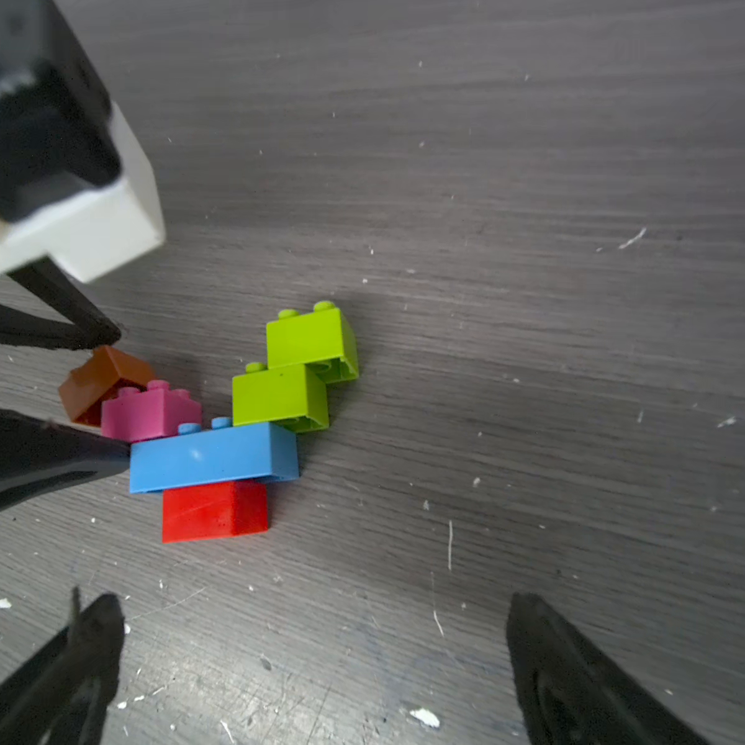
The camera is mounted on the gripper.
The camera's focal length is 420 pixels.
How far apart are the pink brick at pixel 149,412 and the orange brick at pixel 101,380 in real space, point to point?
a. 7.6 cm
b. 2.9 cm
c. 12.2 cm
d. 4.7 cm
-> b. 2.9 cm
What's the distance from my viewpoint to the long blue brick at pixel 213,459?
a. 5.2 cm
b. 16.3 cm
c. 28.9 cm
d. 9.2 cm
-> b. 16.3 cm
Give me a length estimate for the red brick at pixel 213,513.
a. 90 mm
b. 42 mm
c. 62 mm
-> b. 42 mm
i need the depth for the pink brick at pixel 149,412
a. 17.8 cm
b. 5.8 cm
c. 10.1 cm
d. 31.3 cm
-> a. 17.8 cm
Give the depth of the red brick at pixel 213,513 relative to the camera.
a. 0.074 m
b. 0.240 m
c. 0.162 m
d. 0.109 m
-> c. 0.162 m
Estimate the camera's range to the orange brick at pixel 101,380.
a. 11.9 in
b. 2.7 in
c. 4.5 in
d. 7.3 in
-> d. 7.3 in
